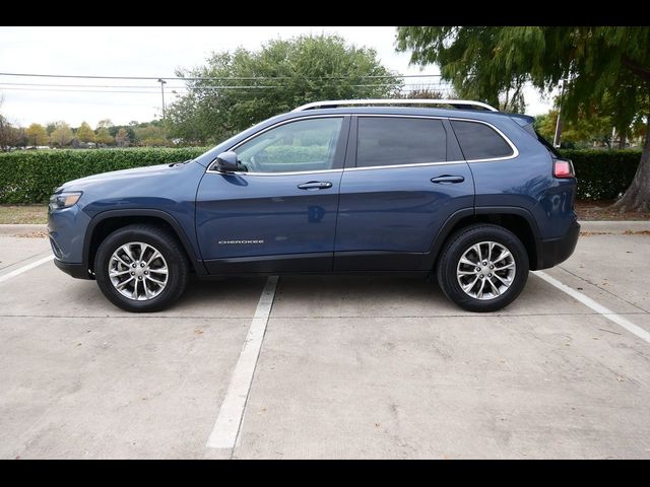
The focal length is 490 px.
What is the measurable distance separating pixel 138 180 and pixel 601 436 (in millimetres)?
3983

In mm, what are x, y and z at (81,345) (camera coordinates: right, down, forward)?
(-1929, 809, 3885)

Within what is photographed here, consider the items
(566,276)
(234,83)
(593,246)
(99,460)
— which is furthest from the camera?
(234,83)

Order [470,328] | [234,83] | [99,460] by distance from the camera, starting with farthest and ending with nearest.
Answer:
1. [234,83]
2. [470,328]
3. [99,460]

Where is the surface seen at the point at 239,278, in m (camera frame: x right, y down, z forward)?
(-0.99, 0.41, 5.67)

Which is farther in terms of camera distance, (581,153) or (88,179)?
(581,153)

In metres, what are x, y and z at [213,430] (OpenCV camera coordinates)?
(-0.63, 1.05, 2.76)

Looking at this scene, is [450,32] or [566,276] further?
[450,32]

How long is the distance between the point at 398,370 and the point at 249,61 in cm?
3916

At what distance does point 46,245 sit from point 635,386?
7685 mm

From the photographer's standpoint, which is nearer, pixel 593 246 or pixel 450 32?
pixel 593 246

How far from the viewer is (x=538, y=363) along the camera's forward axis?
3.55 m

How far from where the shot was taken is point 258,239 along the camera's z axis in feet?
14.4

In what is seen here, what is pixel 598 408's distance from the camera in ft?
9.80

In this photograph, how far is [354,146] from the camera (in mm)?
4438

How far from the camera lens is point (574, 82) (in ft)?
33.3

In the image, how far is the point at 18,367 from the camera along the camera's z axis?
3.52 m

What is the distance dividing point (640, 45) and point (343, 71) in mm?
29445

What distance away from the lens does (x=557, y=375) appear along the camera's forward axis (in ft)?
11.1

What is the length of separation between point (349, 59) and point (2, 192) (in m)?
29.6

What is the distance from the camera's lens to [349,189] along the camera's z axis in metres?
4.31

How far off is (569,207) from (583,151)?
7.57m

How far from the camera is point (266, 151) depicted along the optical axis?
4.52 meters
